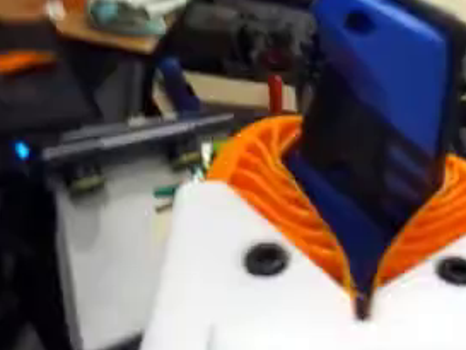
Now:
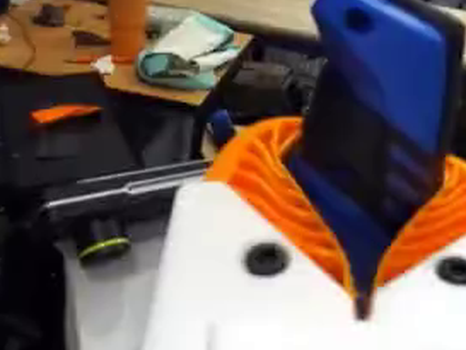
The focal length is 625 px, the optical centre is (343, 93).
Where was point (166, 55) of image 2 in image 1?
[116, 2]
